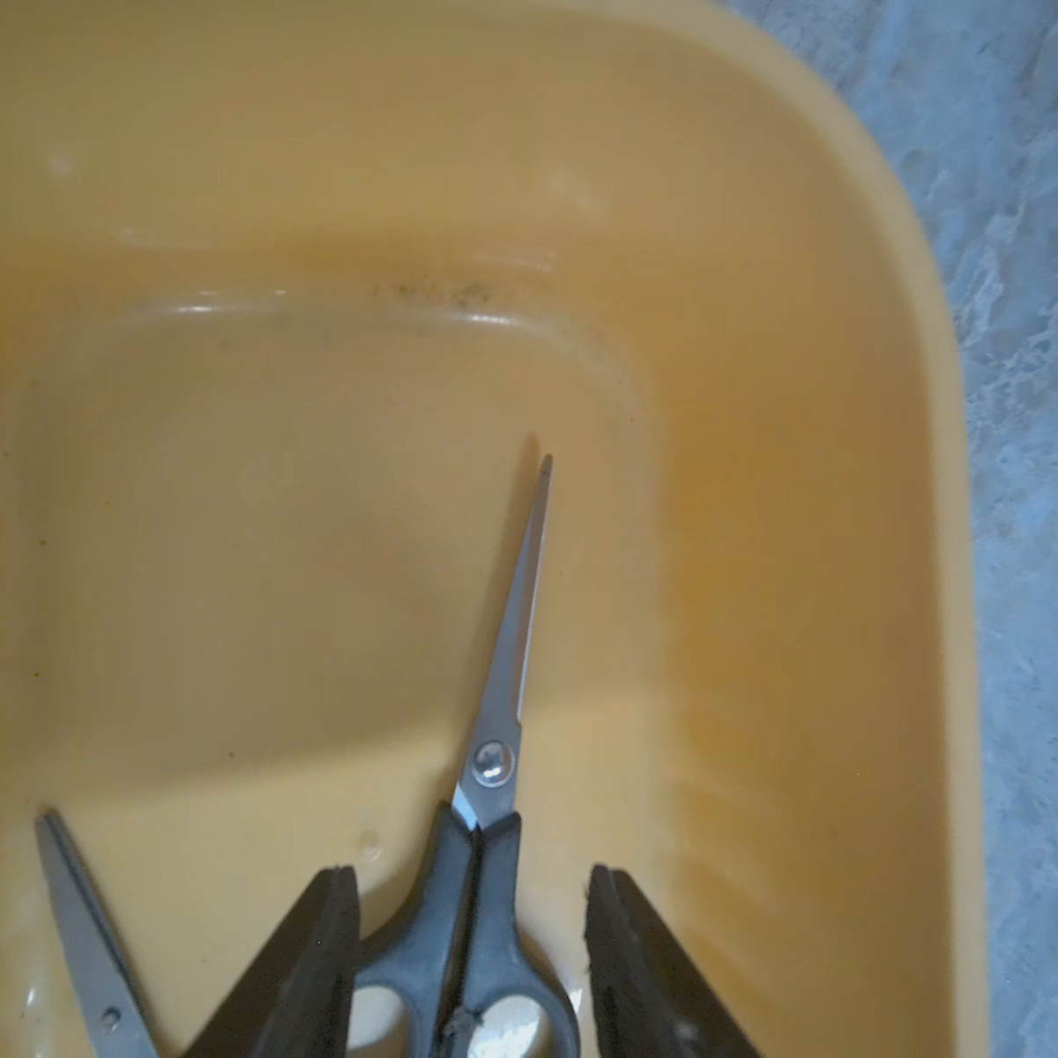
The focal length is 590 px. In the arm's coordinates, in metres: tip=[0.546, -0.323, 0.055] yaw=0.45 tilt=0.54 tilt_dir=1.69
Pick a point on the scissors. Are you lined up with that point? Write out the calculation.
Scissors: at (443, 953)
Spot straight below the gripper: (460, 811)
Gap right in the picture ~ -0.004 m
Gap up in the picture ~ -0.026 m
Picture right, in the arm's axes = (cos(yaw), sin(yaw)) = (cos(0.45), sin(0.45)) = (0.900, 0.435)
Picture up, in the arm's axes = (-sin(yaw), cos(yaw)) = (-0.435, 0.900)
Move = gap right * picture right + gap up * picture up = -0.004 * (0.900, 0.435) + (-0.026) * (-0.435, 0.900) = (0.008, -0.025) m
Target = tip + move = (0.546, -0.323) + (0.008, -0.025) = (0.554, -0.348) m
Distance to move = sqrt(0.008**2 + (-0.025)**2) = 0.026 m
Lined up (within 0.02 m)? 0.026 >= 0.02, so no
